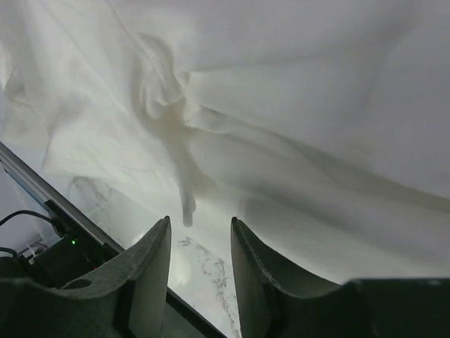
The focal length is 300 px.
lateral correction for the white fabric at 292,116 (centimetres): right by 3.2
